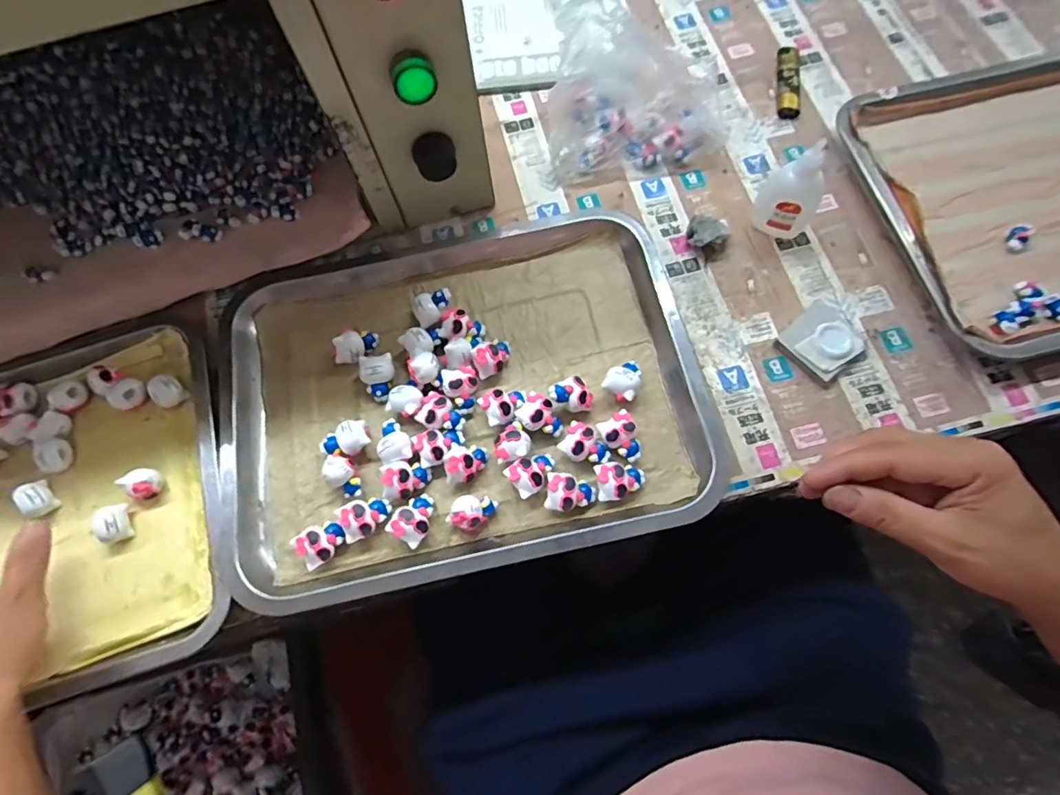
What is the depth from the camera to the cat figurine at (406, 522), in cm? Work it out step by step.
Edge pixels: (428, 495), (399, 540)
Real size across the view ≈ 3.7 cm
Apparent size = √((428 - 399)² + (540 - 495)²) = 54 px
Focal length ≈ 550 px
Distance = focal length · real size / apparent size = 550 · 3.7 / 54 = 37.7 cm
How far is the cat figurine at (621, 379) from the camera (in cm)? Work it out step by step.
Edge pixels: (626, 361), (626, 403)
Real size across the view ≈ 3.1 cm
Apparent size = 403 - 361 = 42 px
Distance = focal length · real size / apparent size = 550 · 3.1 / 42 = 40.6 cm
